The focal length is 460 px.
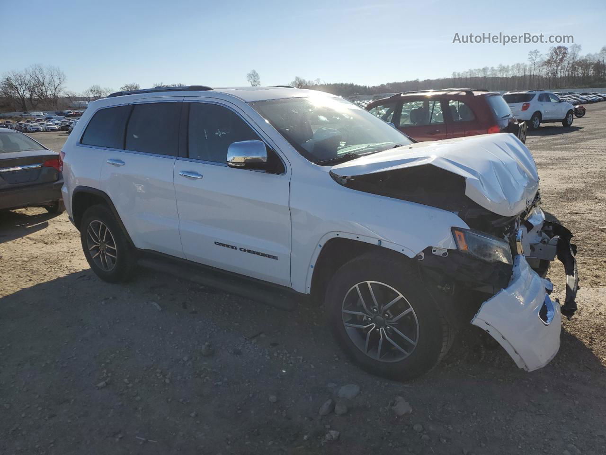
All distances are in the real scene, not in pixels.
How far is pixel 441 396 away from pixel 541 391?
0.64 metres

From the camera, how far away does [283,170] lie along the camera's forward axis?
3350 mm

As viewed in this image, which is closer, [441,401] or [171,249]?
[441,401]

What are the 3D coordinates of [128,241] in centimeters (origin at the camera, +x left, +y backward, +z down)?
(179, -472, 14)

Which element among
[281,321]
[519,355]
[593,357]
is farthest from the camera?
[281,321]

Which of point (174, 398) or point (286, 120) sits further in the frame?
point (286, 120)

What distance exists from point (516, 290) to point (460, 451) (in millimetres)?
938

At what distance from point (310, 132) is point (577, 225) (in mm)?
4311

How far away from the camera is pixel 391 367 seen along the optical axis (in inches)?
120

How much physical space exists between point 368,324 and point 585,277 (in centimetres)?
264

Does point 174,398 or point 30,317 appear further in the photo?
point 30,317

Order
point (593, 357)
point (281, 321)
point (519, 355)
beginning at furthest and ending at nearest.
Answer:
point (281, 321) → point (593, 357) → point (519, 355)

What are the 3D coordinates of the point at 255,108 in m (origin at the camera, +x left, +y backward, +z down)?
(0.37, -3.65, -0.94)

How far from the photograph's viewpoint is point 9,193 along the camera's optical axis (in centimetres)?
737

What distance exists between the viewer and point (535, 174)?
366 centimetres

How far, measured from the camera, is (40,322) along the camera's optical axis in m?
4.26

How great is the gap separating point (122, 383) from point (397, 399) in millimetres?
1901

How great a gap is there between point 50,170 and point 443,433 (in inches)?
308

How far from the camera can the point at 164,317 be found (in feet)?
13.9

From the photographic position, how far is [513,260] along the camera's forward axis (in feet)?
9.41

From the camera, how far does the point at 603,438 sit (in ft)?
8.21

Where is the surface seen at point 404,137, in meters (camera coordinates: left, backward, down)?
(-0.96, -4.39, -0.86)

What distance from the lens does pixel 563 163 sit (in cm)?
1134
